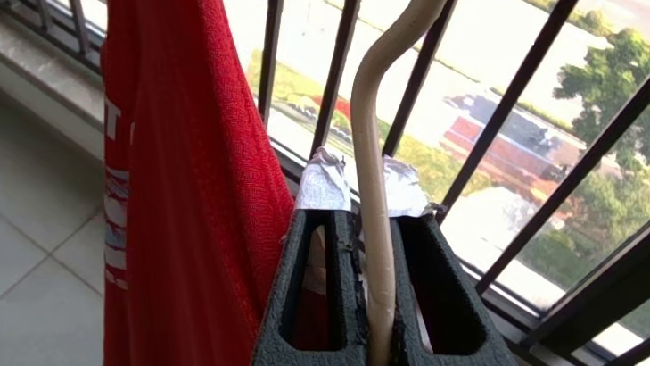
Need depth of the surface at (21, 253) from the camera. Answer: 1.2 meters.
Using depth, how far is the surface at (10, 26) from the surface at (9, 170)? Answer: That's roughly 0.3 meters.
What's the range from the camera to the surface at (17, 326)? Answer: It's about 1.1 meters away.
